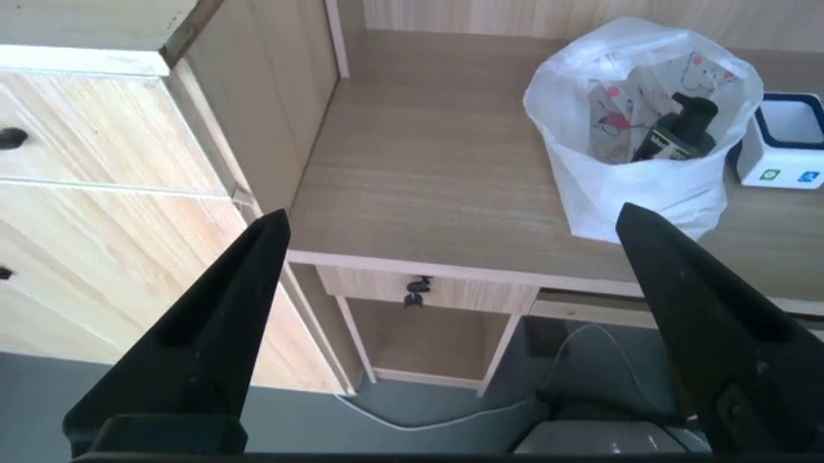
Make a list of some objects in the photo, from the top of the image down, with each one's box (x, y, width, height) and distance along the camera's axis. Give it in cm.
- white plastic bag: [524, 18, 239, 225]; 62.1 cm
- wooden drawer cabinet: [0, 71, 227, 123]; 34.2 cm
- white plastic box: [736, 93, 88, 96]; 50.1 cm
- black pump bottle: [632, 93, 86, 69]; 44.7 cm
- wooden drawer cabinet: [0, 184, 246, 177]; 57.1 cm
- wooden drawer cabinet: [318, 266, 220, 48]; 56.4 cm

